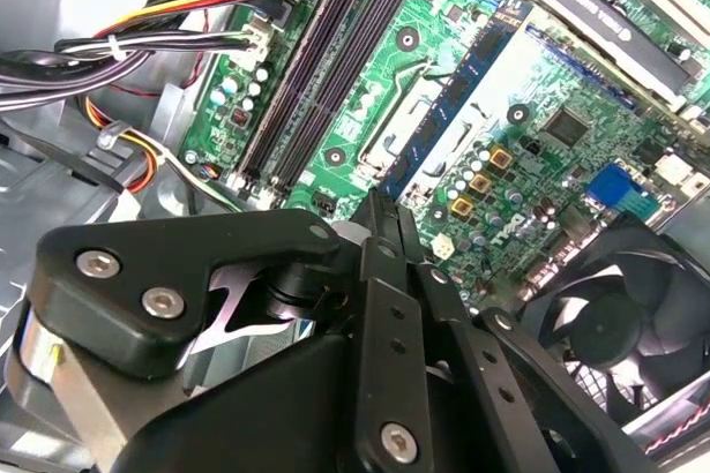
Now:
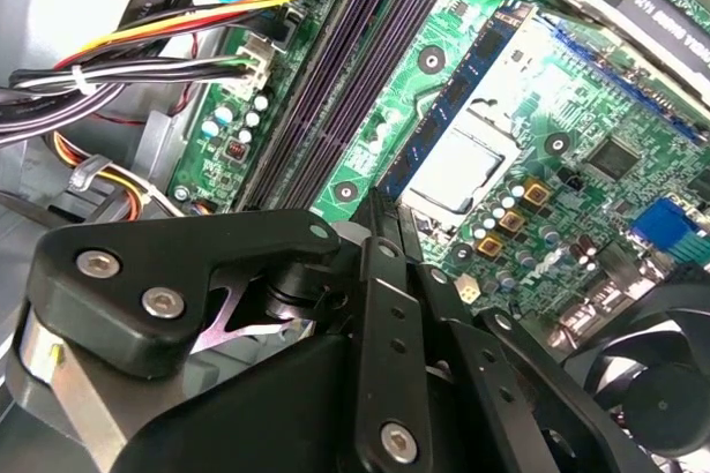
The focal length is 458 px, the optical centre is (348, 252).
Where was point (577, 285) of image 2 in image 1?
[541, 245]
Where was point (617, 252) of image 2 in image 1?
[575, 213]
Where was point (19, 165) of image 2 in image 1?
[56, 123]
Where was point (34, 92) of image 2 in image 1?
[75, 57]
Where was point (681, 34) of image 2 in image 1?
[595, 9]
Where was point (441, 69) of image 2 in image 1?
[416, 47]
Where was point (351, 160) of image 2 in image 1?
[340, 128]
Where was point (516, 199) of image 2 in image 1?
[483, 162]
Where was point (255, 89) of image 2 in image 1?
[257, 62]
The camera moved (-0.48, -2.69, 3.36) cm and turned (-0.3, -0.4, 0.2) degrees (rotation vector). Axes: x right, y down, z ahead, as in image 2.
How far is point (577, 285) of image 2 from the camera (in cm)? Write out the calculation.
Match in image 1: (541, 245)
Lens distortion: small
Corrected for the turn = (541, 245) rotated by (0.3, 0.4, -0.2) degrees = (545, 242)
Parallax in y = 242 - 285 = -43 px
Pixels from centre = 242 - 252 = -10 px
Depth = (focal length * move down - pixels from centre * move ahead) / parallax = (458 * (-2.69) - (-10) * 3.36) / (-43) = (-1232.02 - (-33.6)) / (-43) = -1198.42 / (-43) = 27.9 cm
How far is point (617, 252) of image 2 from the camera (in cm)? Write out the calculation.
Match in image 1: (575, 213)
Lens distortion: small
Corrected for the turn = (575, 213) rotated by (0.3, 0.4, -0.2) degrees = (579, 210)
Parallax in y = 210 - 252 = -42 px
Pixels from centre = 210 - 252 = -42 px
Depth = (focal length * move down - pixels from centre * move ahead) / parallax = (458 * (-2.69) - (-42) * 3.36) / (-42) = (-1232.02 - (-141.12)) / (-42) = -1090.9 / (-42) = 26.0 cm
